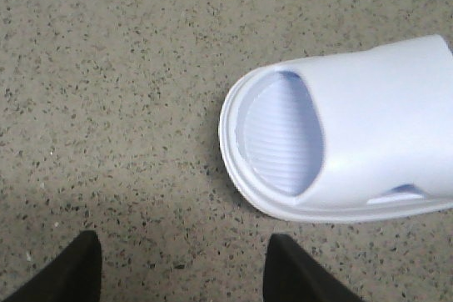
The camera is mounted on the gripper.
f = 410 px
Centering the tool tip on the slipper at pixel <339, 138> calls for a sideways translation of 77mm to the right.
Looking down the gripper's axis, the fingertips are behind the slipper at pixel <339, 138> by 93mm.
